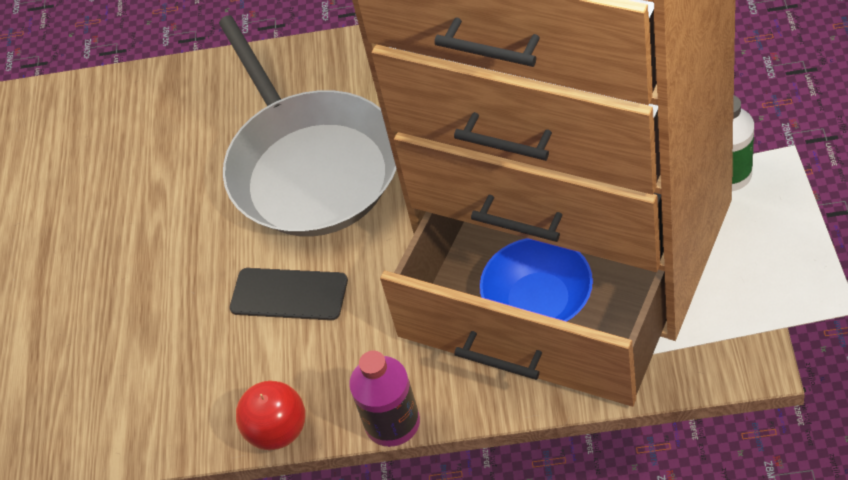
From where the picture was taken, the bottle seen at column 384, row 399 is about 1.73m away.
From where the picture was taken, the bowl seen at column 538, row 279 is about 1.89m away.
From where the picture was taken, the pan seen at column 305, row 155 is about 2.09m away.
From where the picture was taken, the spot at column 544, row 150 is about 1.56m away.
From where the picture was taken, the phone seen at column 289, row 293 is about 1.95m away.
